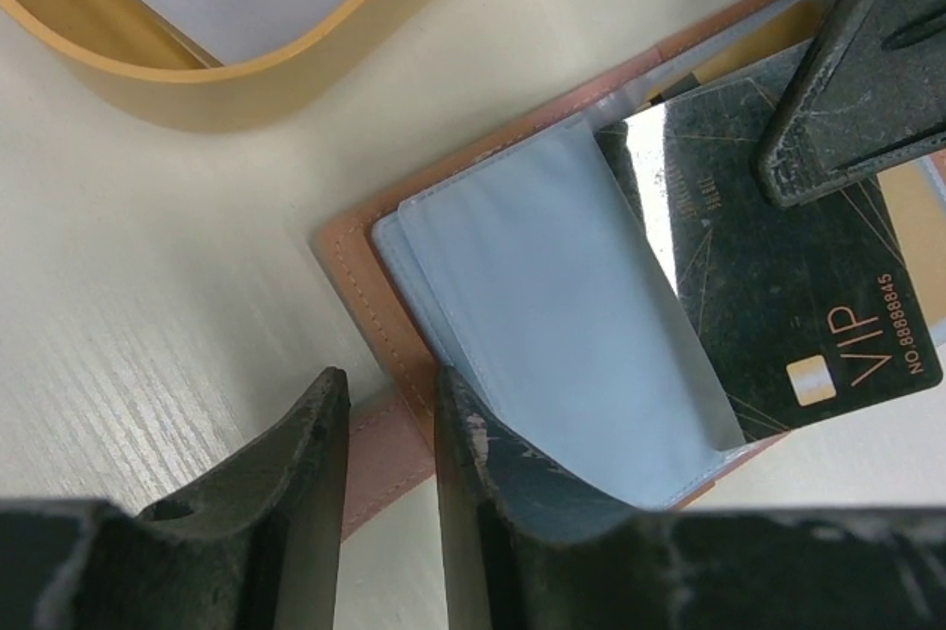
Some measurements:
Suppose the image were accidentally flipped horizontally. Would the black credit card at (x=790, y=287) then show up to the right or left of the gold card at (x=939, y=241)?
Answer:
right
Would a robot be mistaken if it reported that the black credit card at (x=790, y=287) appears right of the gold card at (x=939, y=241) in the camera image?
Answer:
yes
